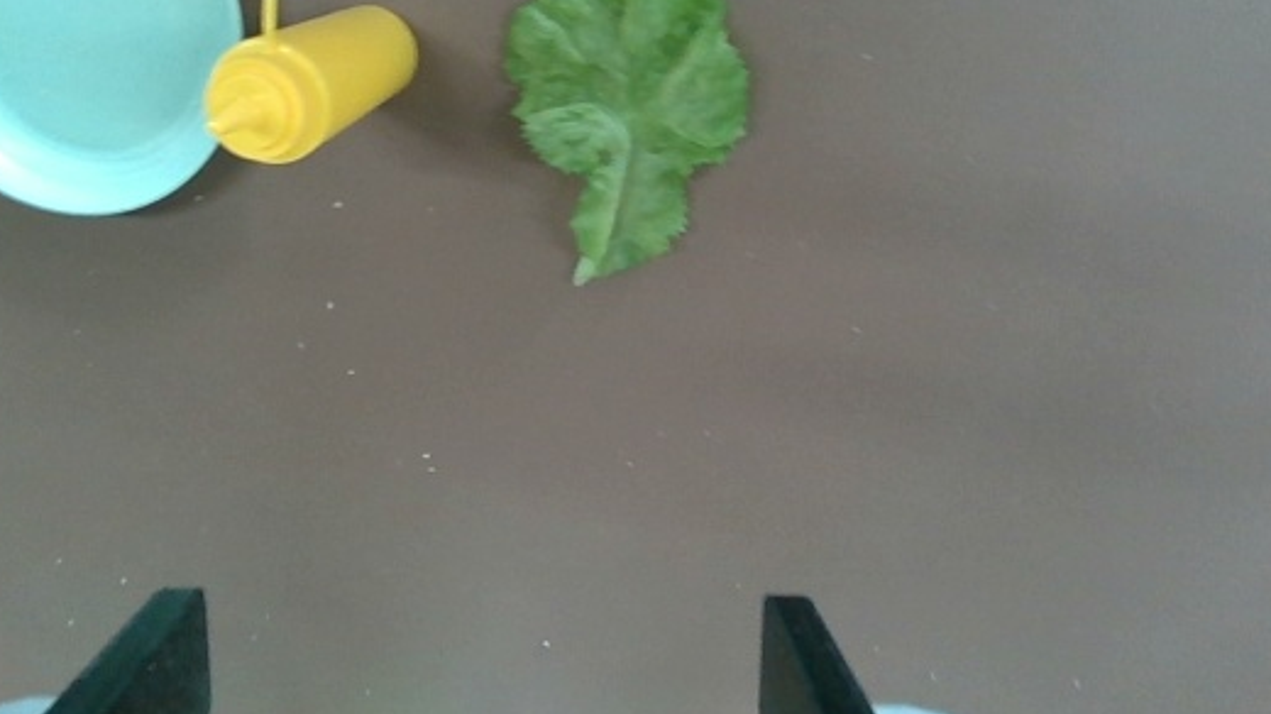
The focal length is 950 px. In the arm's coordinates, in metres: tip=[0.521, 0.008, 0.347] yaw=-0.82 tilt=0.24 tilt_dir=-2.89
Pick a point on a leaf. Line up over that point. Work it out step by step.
Leaf: at (624, 62)
Going straight down, the gripper lands at: (603, 182)
Error right in the picture: about 0.009 m
Error up in the picture: about 0.057 m
Picture right, in the arm's axes = (cos(yaw), sin(yaw)) = (cos(-0.82), sin(-0.82)) = (0.682, -0.731)
Picture up, in the arm's axes = (-sin(yaw), cos(yaw)) = (0.731, 0.682)
Move = error right * picture right + error up * picture up = 0.009 * (0.682, -0.731) + 0.057 * (0.731, 0.682) = (0.048, 0.032) m
Target = tip + move = (0.521, 0.008) + (0.048, 0.032) = (0.569, 0.040) m
Length of the move = sqrt(0.048^2 + 0.032^2) = 0.058 m
Already lined up (within 0.02 m)? 0.058 >= 0.02, so no
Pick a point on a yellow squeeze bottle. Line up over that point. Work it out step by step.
Yellow squeeze bottle: at (309, 79)
Going straight down, the gripper lands at: (603, 182)
Error right in the picture: about -0.102 m
Error up in the picture: about 0.065 m
Picture right, in the arm's axes = (cos(yaw), sin(yaw)) = (cos(-0.82), sin(-0.82)) = (0.682, -0.731)
Picture up, in the arm's axes = (-sin(yaw), cos(yaw)) = (0.731, 0.682)
Move = error right * picture right + error up * picture up = -0.102 * (0.682, -0.731) + 0.065 * (0.731, 0.682) = (-0.022, 0.119) m
Target = tip + move = (0.521, 0.008) + (-0.022, 0.119) = (0.499, 0.127) m
Length of the move = sqrt((-0.022)^2 + 0.119^2) = 0.121 m
Already lined up (within 0.02 m)? 0.121 >= 0.02, so no
